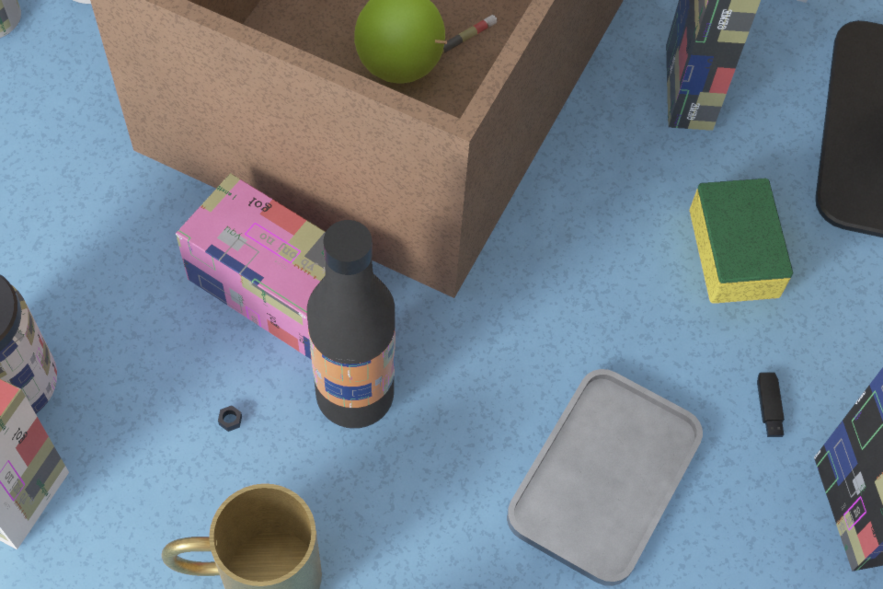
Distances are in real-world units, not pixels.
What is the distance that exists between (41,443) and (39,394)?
0.077 meters

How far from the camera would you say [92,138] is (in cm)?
115.1

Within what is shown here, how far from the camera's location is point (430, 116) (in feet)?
2.974

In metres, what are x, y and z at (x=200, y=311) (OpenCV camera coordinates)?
(-0.189, 0.013, 1.079)

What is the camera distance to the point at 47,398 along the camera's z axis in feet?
3.372

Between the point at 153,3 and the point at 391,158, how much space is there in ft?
0.639

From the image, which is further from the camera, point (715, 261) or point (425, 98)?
point (425, 98)

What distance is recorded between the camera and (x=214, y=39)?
94.2cm

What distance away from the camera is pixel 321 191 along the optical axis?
105.1 cm

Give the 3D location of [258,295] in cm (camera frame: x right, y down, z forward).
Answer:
(-13.6, 0.1, 102.3)

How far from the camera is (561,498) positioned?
101.4cm

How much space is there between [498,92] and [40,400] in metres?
0.411

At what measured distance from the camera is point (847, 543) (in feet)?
3.276

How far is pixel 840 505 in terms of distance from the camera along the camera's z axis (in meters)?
1.002

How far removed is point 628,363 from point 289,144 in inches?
12.30

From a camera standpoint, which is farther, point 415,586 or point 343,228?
point 415,586

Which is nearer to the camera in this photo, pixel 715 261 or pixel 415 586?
pixel 415 586
